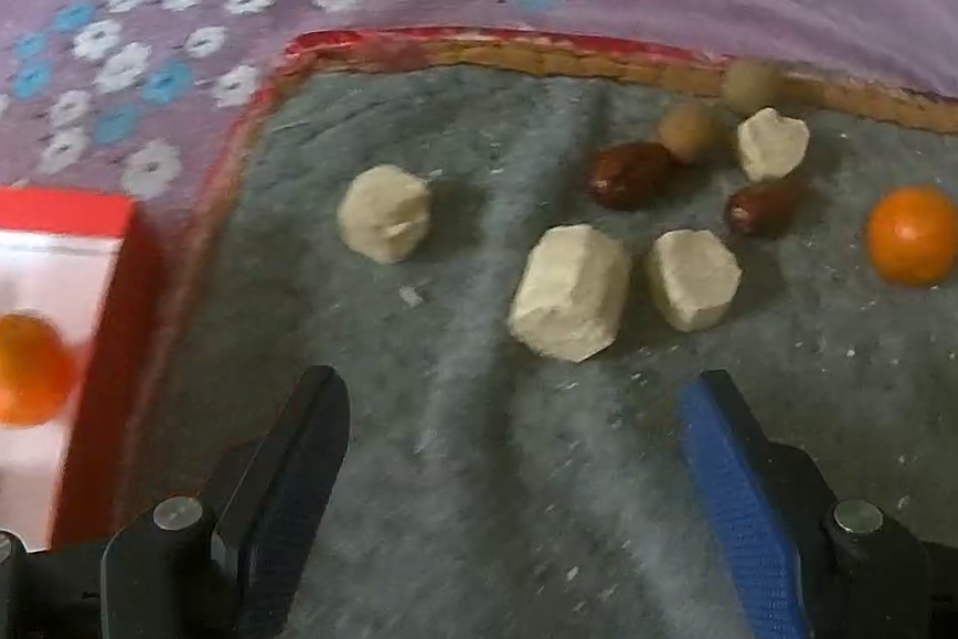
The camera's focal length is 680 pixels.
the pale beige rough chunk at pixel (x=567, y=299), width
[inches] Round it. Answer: 1 inch
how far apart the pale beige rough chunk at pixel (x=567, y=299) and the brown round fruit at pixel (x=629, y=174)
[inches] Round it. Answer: 2 inches
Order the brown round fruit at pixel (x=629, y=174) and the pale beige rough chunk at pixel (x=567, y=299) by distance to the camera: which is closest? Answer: the pale beige rough chunk
